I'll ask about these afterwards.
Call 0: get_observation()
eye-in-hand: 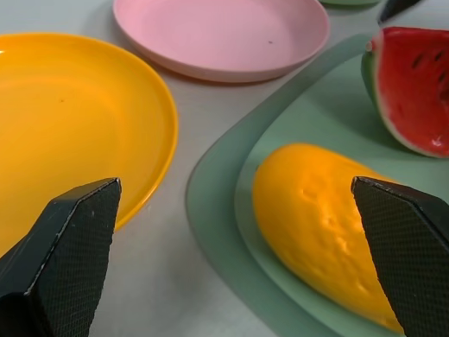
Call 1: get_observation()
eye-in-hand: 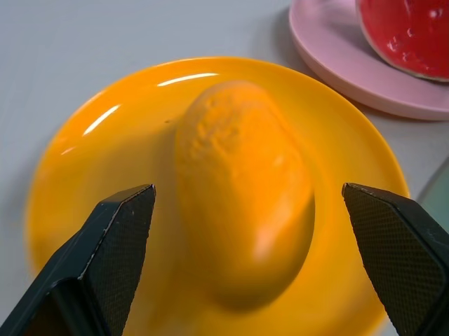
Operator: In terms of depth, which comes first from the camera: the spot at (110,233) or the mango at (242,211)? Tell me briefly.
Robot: That's the spot at (110,233).
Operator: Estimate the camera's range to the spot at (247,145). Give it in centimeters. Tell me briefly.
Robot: 10.4 cm or so.
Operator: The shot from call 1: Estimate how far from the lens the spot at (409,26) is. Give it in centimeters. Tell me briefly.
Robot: Approximately 22.3 cm.
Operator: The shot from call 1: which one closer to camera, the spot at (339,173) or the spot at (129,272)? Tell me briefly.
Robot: Pretty sure it's the spot at (129,272).
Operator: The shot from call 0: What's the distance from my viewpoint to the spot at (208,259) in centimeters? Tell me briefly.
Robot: Around 17.1 cm.
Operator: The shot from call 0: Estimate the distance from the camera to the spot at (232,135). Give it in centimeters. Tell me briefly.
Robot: Depth: 22.5 cm.
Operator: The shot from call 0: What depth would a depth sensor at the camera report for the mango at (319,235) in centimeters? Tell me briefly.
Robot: The mango at (319,235) sits about 14.5 cm away.
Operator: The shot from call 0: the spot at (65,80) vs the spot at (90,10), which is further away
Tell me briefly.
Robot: I think the spot at (90,10).
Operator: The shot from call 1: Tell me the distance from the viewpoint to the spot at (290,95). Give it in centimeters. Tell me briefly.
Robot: About 19.7 cm from the camera.
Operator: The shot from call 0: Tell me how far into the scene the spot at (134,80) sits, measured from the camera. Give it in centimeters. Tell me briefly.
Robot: Looks like 24.1 cm.
